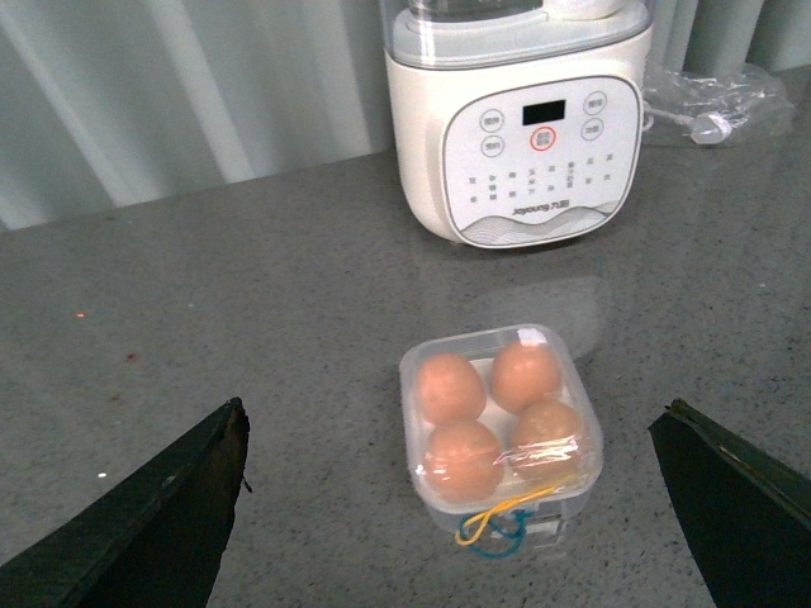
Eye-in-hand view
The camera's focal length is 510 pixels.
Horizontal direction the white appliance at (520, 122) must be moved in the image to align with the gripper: left.
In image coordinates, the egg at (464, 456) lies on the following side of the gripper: right.
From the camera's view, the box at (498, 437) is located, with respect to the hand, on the right.
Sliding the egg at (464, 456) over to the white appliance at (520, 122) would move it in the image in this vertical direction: up.
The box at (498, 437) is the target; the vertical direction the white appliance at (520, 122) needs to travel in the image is down.
